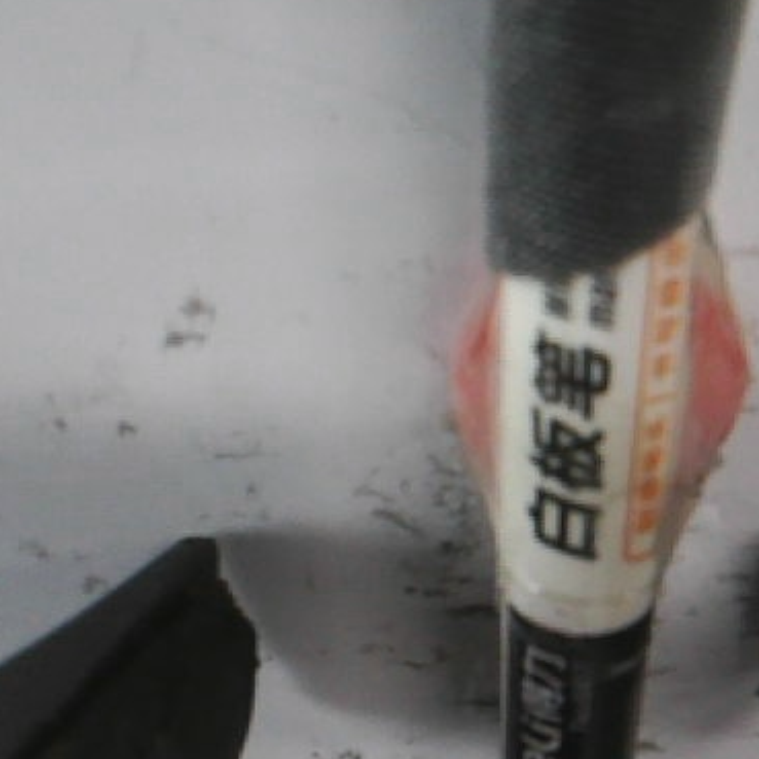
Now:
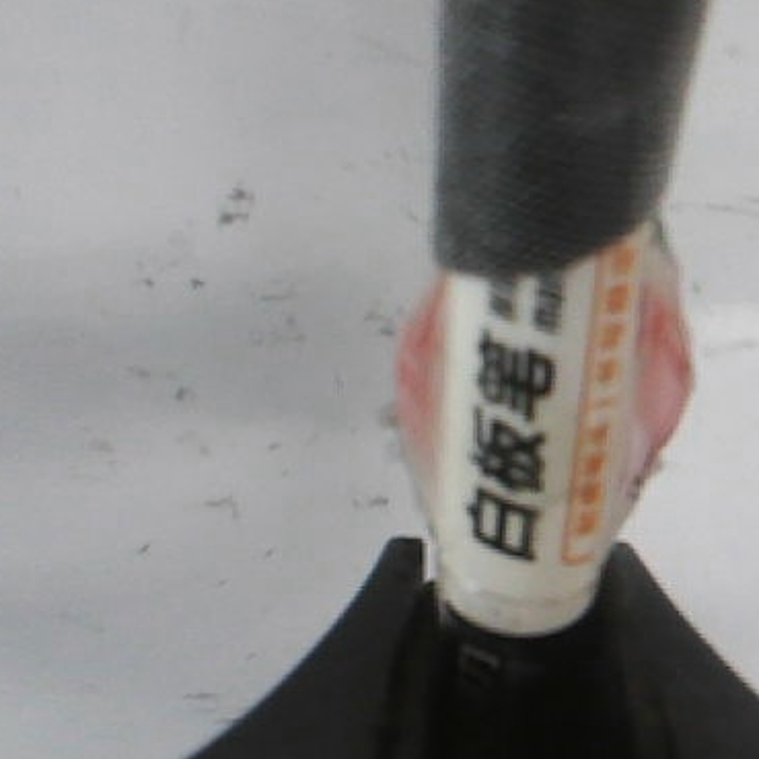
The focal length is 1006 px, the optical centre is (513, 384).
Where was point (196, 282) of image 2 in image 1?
[125, 427]
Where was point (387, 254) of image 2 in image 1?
[393, 403]
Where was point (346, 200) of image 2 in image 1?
[342, 324]
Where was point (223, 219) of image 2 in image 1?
[170, 340]
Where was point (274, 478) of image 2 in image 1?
hidden
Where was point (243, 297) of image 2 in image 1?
[189, 452]
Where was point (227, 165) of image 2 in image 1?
[181, 265]
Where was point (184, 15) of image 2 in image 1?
[137, 47]
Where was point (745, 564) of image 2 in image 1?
out of view
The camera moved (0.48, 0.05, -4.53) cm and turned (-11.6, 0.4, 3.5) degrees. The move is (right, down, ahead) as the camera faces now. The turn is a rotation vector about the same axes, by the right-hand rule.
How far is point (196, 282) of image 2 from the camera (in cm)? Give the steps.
Same point in image 1: (125, 427)
Lens distortion: small
Without the rotation = (125, 427) rotated by (11.6, -0.4, -3.5) degrees = (110, 246)
Disparity in x = 110 - 196 = -86 px
Pixels from centre = 110 - 513 = -403 px
Depth = (focal length × move right - pixels from centre × move ahead) / disparity = (1006 × 0.48 - (-403) × (-4.53)) / (-86) = (482.88 - 1825.59) / (-86) = -1342.71 / (-86) = 15.6 cm
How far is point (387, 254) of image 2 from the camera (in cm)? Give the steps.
Same point in image 1: (393, 403)
Lens distortion: small
Without the rotation = (393, 403) rotated by (11.6, -0.4, -3.5) degrees = (379, 205)
Disparity in y = 205 - 254 = -49 px
Pixels from centre = 205 - 384 = -179 px
Depth = (focal length × move down - pixels from centre × move ahead) / disparity = (1006 × 0.05 - (-179) × (-4.53)) / (-49) = (50.3 - 810.87) / (-49) = -760.57 / (-49) = 15.5 cm
